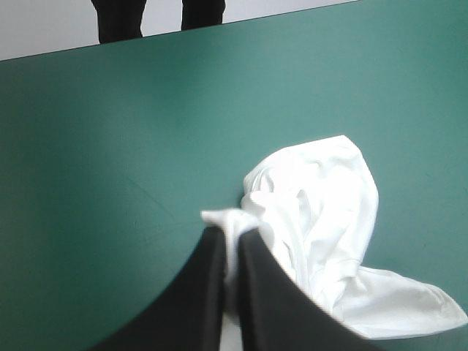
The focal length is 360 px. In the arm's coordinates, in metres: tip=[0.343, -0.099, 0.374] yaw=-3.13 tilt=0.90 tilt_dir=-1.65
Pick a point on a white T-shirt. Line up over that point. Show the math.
White T-shirt: pixel (322, 208)
Spot straight below the gripper: (205, 335)
Offset right in the image ≈ 0.137 m
Offset up in the image ≈ 0.129 m
Image right, in the arm's axes = (cos(yaw), sin(yaw)) = (cos(-3.13), sin(-3.13)) = (-1.000, -0.012)
Image up, in the arm's axes = (-sin(yaw), cos(yaw)) = (0.012, -1.000)
Move = offset right × image right + offset up × image up = 0.137 × (-1.000, -0.012) + 0.129 × (0.012, -1.000) = (-0.135, -0.131) m
Target = tip + move = (0.343, -0.099) + (-0.135, -0.131) = (0.208, -0.230) m
Distance to move = √((-0.135)² + (-0.131)²) = 0.188 m
Lined up to begin with (within 0.02 m)? 0.188 ≥ 0.02, so no
